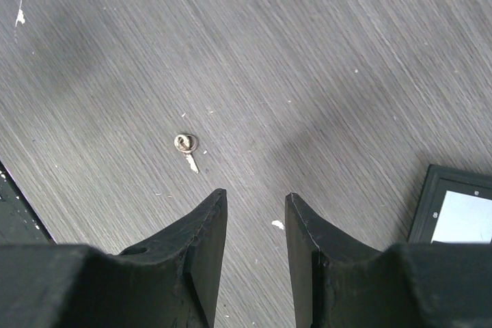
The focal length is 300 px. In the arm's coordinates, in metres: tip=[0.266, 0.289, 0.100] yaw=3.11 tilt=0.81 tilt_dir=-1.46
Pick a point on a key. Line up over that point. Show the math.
Key: at (186, 140)
Where the gripper would land: (274, 177)
Error right in the picture ≈ -0.071 m
Error up in the picture ≈ 0.030 m
Picture right, in the arm's axes = (cos(yaw), sin(yaw)) = (cos(3.11), sin(3.11)) = (-1.000, 0.032)
Picture up, in the arm's axes = (-sin(yaw), cos(yaw)) = (-0.032, -1.000)
Move = error right * picture right + error up * picture up = -0.071 * (-1.000, 0.032) + 0.030 * (-0.032, -1.000) = (0.070, -0.032) m
New position = tip + move = (0.266, 0.289) + (0.070, -0.032) = (0.336, 0.257) m
Distance to move = sqrt(0.070^2 + (-0.032)^2) = 0.077 m
Lined up before moving (within 0.02 m)? 0.077 >= 0.02, so no
